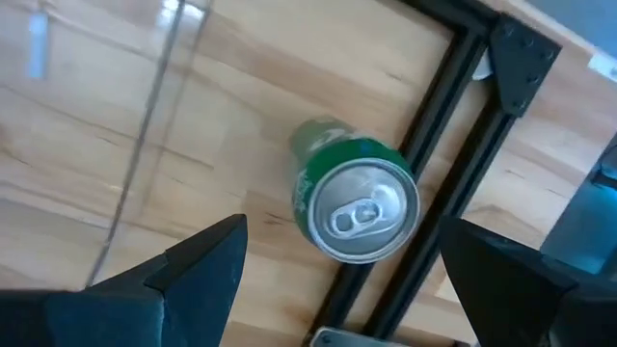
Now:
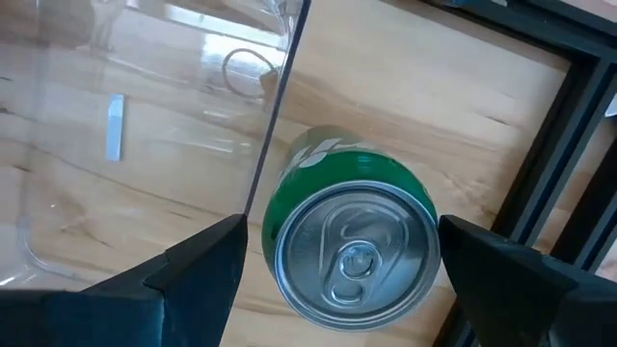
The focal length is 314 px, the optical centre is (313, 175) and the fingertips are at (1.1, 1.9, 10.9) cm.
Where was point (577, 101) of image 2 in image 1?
[453, 66]
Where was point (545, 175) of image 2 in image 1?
[424, 128]
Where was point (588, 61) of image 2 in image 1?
[461, 31]
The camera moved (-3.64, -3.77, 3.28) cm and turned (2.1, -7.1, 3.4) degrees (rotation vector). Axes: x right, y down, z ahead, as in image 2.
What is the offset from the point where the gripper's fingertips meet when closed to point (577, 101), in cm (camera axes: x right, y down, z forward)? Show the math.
In image 1: (453, 66)
Lens distortion: small
Without the rotation = (453, 66) rotated by (-2.1, 7.1, -3.4) degrees = (493, 62)
Parallax in x = 493 - 577 = -84 px
Pixels from centre = 493 - 313 = 180 px
Depth = (focal length × move right - pixels from centre × move ahead) / parallax = (314 × (-3.64) - 180 × 3.28) / (-84) = (-1142.96 - 590.4) / (-84) = -1733.36 / (-84) = 20.6 cm
Right of the camera ≈ 17.6 cm
Down from the camera ≈ -5.0 cm
Offset = (right, down, depth) - fingertips = (17.6, -5.0, 20.6) - (1.1, 1.9, 10.9) = (16.5, -6.9, 9.7) cm
Between the fingers? no
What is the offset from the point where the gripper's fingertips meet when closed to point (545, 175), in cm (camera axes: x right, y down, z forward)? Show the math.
In image 1: (424, 128)
Lens distortion: small
Without the rotation = (424, 128) rotated by (-2.1, 7.1, -3.4) degrees = (466, 130)
Parallax in x = 466 - 545 = -79 px
Pixels from centre = 466 - 313 = 153 px
Depth = (focal length × move right - pixels from centre × move ahead) / parallax = (314 × (-3.64) - 153 × 3.28) / (-79) = (-1142.96 - 501.84) / (-79) = -1644.8 / (-79) = 20.8 cm
Right of the camera = (x - centre x) × depth / focal length = (545 - 313) × 20.8 / 314 = 15.4 cm
Down from the camera = (y - centre y) × depth / focal length = (175 - 175) × 20.8 / 314 = 0.0 cm
Offset = (right, down, depth) - fingertips = (15.4, 0.0, 20.8) - (1.1, 1.9, 10.9) = (14.3, -1.9, 9.9) cm
Between the fingers? no
